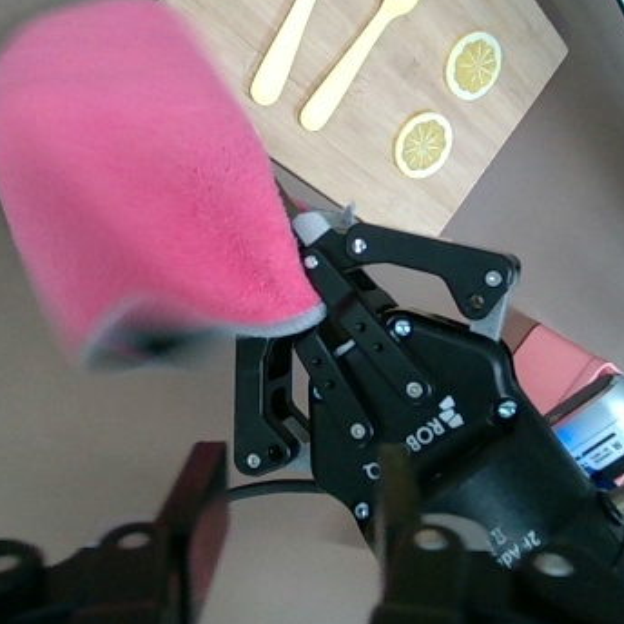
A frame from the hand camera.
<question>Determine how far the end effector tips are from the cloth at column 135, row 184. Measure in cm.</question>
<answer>12.0 cm</answer>
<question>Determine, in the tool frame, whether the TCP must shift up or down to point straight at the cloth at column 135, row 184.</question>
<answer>up</answer>
